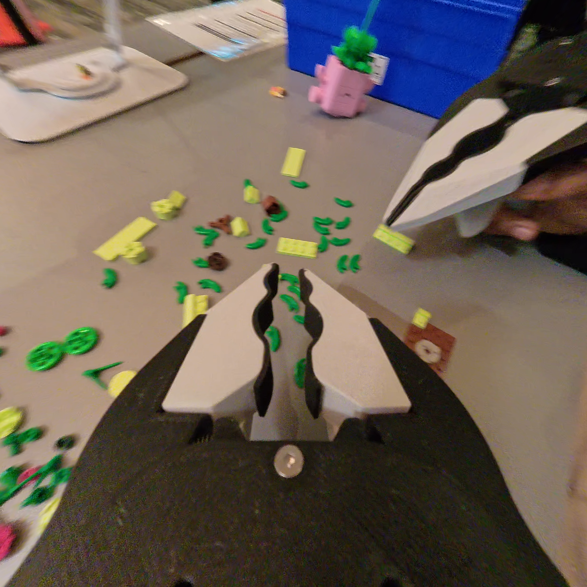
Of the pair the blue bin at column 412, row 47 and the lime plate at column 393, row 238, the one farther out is the blue bin.
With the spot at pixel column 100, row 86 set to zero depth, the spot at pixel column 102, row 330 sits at -0.139 m.
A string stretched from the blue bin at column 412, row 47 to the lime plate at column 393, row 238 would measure 0.265 m.
